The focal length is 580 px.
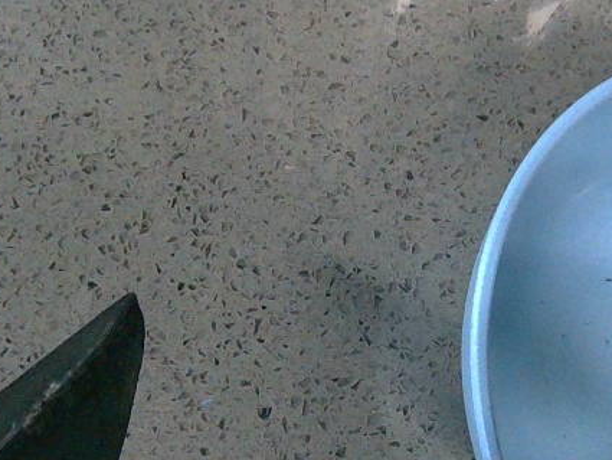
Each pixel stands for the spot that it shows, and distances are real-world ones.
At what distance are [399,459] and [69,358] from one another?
9.4 cm

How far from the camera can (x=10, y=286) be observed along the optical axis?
6.09 inches

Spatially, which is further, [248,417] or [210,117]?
[210,117]

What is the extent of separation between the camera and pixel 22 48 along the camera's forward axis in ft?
0.568

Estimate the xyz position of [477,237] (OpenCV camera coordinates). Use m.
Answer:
(0.049, 0.002, 0.162)

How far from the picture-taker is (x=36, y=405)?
0.240 feet

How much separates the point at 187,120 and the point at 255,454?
93 mm

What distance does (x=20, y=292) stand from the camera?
154 mm

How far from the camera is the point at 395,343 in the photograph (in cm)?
15.4

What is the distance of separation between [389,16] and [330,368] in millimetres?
110

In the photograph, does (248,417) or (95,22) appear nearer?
(248,417)

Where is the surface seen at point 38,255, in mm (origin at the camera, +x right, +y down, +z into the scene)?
(-72, 7, 157)

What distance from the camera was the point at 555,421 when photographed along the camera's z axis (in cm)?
14.8

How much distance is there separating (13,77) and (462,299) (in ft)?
0.479

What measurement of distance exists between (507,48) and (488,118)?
0.027 metres

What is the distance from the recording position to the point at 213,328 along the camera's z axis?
0.504 feet

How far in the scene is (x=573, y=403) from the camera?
5.93 inches

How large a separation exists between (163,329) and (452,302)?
7.8cm

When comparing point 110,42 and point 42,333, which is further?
point 110,42

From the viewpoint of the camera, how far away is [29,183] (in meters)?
0.162

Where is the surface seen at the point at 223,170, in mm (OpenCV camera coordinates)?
(-23, -17, 165)
